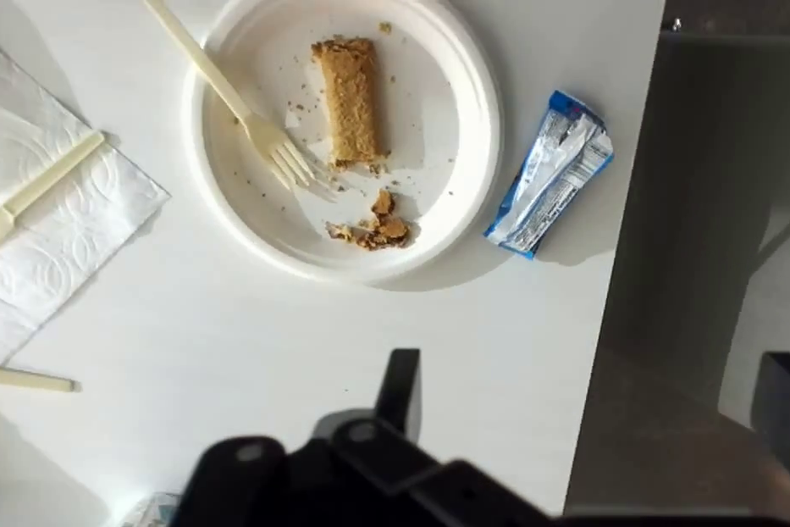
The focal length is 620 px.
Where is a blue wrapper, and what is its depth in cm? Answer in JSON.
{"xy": [571, 153], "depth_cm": 43.9}
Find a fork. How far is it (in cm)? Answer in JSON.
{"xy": [273, 147], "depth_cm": 44.4}
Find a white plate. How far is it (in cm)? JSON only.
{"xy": [439, 96], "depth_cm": 46.1}
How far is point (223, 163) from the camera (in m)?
0.442
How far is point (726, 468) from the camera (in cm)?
168.2
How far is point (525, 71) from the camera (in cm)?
47.0
